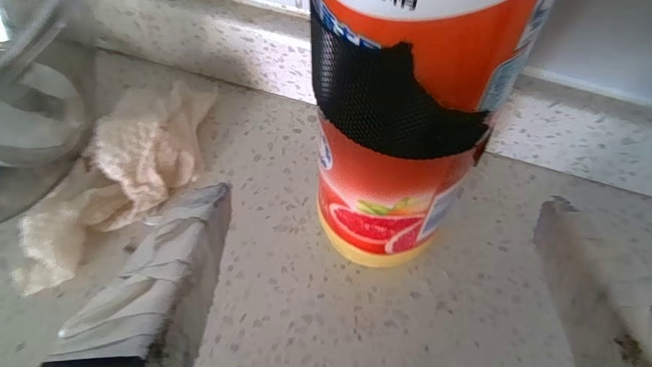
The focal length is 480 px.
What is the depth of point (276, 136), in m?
0.253
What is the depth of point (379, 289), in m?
0.210
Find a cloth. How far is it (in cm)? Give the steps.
Pixel: (143, 161)
Edge pixels: (19, 288), (201, 91)
Apparent span = √((201 − 19)² + (288 − 91)²) = 268 px
Real span ≈ 12.6 cm
Distance from the camera = focal length × real span ÷ apparent span = 480 × 12.6 ÷ 268 = 22.6 cm
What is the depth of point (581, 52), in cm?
19.1
